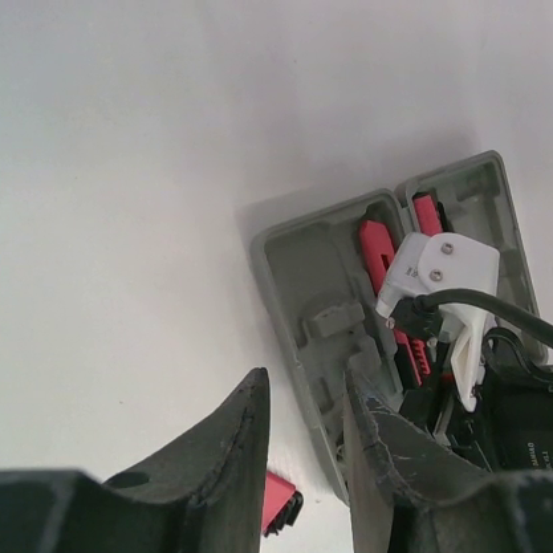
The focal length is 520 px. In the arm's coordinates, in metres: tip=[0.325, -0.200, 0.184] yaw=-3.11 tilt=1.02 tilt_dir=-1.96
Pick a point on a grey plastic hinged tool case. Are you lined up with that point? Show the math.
Grey plastic hinged tool case: at (313, 279)
Spot straight below the gripper: (142, 358)
Gap right in the picture ≈ 0.112 m
Gap up in the picture ≈ 0.048 m
Picture right, in the arm's axes = (cos(yaw), sin(yaw)) = (cos(-3.11), sin(-3.11)) = (-1.000, -0.032)
Picture up, in the arm's axes = (-sin(yaw), cos(yaw)) = (0.032, -1.000)
Move = gap right × picture right + gap up × picture up = 0.112 × (-1.000, -0.032) + 0.048 × (0.032, -1.000) = (-0.110, -0.052) m
Target = tip + move = (0.325, -0.200) + (-0.110, -0.052) = (0.215, -0.252) m
Distance to move = √((-0.110)² + (-0.052)²) = 0.122 m
Lined up (within 0.02 m)? 0.122 ≥ 0.02, so no
